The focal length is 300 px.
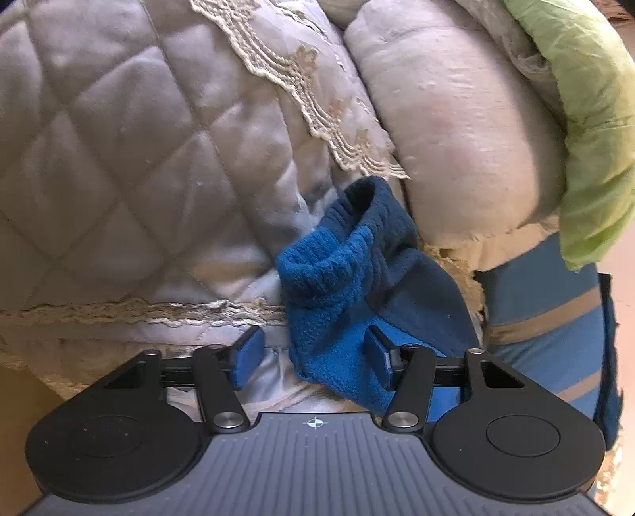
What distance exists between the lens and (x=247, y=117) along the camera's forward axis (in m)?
0.122

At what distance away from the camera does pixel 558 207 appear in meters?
0.224

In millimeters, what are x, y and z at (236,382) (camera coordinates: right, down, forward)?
(-27, 39, 92)

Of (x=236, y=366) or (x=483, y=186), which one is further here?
(x=483, y=186)

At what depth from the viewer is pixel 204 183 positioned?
123mm

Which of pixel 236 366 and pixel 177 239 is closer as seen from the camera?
pixel 236 366

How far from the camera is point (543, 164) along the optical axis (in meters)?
0.209

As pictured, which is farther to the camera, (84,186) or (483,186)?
(483,186)

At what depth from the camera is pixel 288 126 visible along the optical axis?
14.3 cm

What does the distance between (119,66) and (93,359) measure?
0.461ft

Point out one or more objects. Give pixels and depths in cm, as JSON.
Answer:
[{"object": "quilted bed", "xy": [119, 159], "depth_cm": 9.1}, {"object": "rolled beige duvet", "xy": [457, 115], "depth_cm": 22.9}]

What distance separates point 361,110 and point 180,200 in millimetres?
177

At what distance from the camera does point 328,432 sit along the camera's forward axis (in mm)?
58

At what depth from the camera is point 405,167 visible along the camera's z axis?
0.928ft

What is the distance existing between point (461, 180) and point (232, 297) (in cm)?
22.4

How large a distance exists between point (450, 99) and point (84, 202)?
0.955 ft

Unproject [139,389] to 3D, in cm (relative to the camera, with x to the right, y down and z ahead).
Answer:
(-4.8, 3.4, 6.5)

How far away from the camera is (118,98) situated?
0.078m
